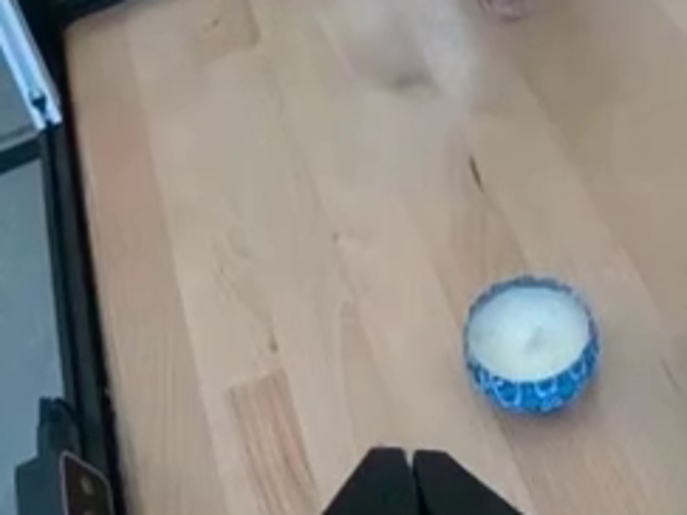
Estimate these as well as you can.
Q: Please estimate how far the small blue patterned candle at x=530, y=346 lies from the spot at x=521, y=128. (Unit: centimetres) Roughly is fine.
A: 17 cm
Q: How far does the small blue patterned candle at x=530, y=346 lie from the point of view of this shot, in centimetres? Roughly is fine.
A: 43 cm
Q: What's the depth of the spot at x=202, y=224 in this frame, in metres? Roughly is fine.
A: 0.56 m
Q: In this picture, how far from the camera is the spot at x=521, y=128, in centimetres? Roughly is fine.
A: 54 cm
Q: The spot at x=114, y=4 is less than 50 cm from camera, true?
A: no
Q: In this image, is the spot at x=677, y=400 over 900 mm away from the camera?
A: no
